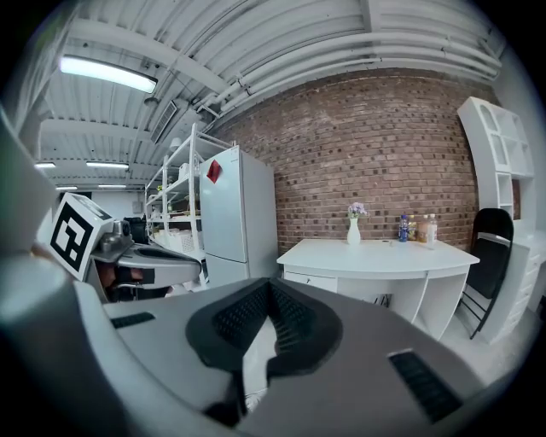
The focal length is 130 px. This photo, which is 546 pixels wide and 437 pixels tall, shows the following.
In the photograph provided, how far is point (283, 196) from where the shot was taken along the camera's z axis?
1.361 meters

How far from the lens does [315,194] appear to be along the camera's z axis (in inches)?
46.90

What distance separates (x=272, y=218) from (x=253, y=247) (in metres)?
0.394

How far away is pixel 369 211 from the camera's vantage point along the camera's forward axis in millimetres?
954

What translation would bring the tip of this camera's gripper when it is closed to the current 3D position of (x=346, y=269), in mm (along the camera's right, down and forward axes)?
(374, 209, 443)

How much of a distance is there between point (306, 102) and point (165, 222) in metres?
2.457

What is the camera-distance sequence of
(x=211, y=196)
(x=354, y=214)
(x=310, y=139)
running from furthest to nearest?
(x=310, y=139)
(x=211, y=196)
(x=354, y=214)

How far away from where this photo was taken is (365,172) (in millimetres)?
947

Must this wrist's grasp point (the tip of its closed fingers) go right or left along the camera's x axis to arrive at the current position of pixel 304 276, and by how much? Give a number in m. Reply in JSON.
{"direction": "right", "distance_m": 0.204}

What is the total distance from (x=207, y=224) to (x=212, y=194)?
0.268 meters

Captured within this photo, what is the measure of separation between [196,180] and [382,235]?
1.849 metres

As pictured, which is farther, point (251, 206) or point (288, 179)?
point (288, 179)

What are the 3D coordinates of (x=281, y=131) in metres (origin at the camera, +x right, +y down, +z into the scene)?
(0.112, -0.954, 1.324)

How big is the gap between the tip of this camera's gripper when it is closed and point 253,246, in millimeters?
907

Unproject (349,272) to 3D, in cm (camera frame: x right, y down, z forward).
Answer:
(37.4, 27.5, 53.5)

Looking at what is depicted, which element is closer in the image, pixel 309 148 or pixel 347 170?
pixel 347 170

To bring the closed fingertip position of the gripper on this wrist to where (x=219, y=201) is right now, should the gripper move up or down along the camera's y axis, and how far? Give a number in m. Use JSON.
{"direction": "up", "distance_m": 0.165}

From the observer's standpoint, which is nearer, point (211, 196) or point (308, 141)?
point (211, 196)

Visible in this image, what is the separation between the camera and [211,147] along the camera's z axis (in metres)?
1.401

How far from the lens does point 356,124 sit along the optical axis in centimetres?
92.8

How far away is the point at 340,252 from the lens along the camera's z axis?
2.588 feet

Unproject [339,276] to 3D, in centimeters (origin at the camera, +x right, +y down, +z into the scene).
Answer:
(37.5, 33.6, 61.9)

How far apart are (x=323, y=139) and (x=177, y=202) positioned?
288.8 cm

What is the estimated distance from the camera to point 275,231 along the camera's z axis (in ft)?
4.327

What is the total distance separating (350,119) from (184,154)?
193.9cm

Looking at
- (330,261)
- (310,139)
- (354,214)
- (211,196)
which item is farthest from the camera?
(310,139)

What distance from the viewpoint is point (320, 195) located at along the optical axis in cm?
116.5
